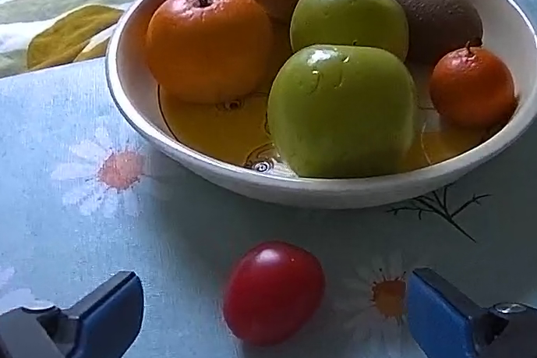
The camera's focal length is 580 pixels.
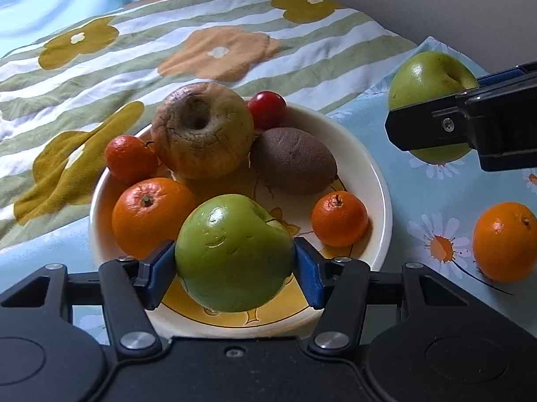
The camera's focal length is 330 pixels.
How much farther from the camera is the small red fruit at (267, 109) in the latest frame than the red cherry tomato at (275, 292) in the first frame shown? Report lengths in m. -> 0.067
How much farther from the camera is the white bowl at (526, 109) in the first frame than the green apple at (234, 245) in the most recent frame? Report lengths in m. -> 0.087
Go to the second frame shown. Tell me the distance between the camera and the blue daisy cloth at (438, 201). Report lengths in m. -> 0.227
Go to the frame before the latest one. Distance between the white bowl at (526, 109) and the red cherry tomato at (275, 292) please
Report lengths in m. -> 0.117
